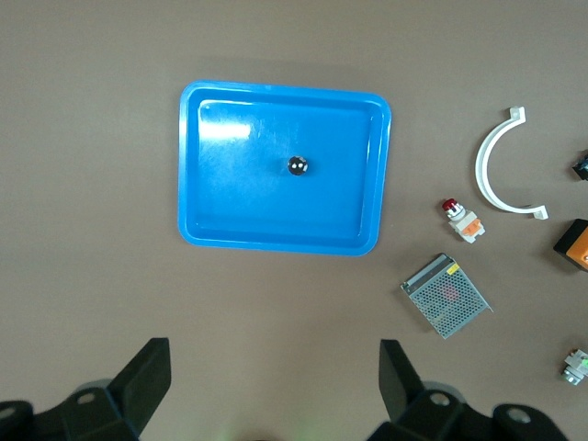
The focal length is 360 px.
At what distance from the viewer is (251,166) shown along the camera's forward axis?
601 mm

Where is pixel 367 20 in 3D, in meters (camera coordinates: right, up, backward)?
(0.112, 0.326, -0.565)

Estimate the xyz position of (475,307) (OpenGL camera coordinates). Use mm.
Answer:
(313, -146, -622)

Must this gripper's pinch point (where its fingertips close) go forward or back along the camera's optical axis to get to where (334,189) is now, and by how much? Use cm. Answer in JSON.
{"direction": "forward", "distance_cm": 44.8}

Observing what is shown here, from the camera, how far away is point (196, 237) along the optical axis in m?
0.595

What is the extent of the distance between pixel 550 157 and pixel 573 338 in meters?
0.355

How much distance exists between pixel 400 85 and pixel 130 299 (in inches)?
23.54

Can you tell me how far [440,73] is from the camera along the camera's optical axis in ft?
1.912

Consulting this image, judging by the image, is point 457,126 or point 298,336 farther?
point 298,336

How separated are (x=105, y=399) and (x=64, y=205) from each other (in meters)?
0.609

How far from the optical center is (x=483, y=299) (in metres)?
0.656

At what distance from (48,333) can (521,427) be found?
2.522 ft

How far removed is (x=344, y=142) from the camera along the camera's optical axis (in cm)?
59.8

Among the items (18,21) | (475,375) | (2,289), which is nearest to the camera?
(18,21)

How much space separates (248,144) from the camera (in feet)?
1.948

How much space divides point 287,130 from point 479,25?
35.4 centimetres

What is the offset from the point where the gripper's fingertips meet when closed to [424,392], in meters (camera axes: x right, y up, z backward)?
(0.051, 0.009, 0.052)

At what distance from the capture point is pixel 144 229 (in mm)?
615

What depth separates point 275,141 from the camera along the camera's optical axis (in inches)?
23.40

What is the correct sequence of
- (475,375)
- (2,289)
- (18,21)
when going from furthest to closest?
(475,375), (2,289), (18,21)

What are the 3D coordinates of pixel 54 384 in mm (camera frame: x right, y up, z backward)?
(-456, -301, -664)

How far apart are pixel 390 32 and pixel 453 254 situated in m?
0.392

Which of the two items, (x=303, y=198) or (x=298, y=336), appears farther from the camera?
(x=298, y=336)

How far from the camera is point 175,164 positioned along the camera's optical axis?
59.7cm

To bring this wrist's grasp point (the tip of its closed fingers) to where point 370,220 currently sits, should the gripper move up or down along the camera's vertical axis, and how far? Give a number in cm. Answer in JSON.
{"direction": "up", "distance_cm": 6.8}

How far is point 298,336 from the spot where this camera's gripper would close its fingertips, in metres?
0.519
